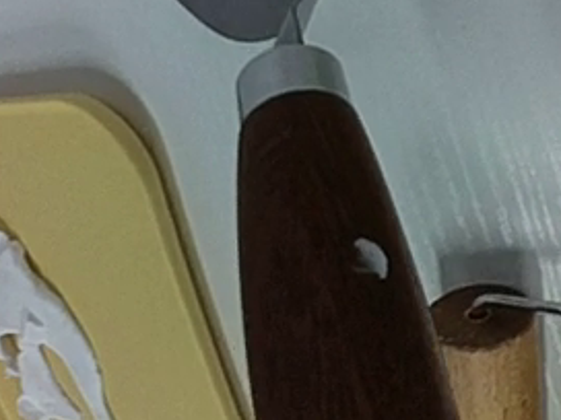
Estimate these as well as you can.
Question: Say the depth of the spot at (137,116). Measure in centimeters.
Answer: 23.6cm

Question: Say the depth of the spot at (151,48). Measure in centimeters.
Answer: 21.8cm

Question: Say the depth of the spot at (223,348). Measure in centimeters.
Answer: 26.7cm

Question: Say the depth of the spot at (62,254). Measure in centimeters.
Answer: 29.9cm

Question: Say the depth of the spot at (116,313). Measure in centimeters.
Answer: 29.5cm

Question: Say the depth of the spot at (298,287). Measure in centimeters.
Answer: 9.0cm

